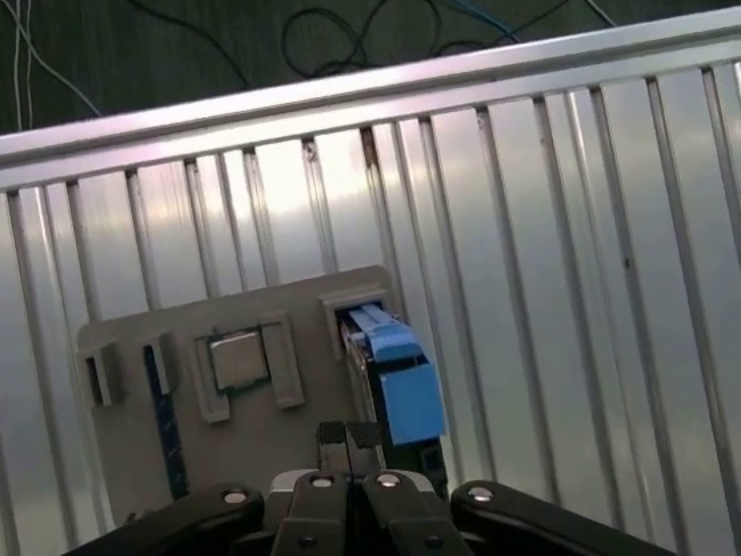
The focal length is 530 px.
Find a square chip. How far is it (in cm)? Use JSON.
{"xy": [236, 359], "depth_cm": 33.1}
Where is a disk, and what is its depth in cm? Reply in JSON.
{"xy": [400, 384], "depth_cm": 19.2}
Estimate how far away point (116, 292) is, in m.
0.35
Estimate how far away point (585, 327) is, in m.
0.36
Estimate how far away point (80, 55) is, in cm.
119.5
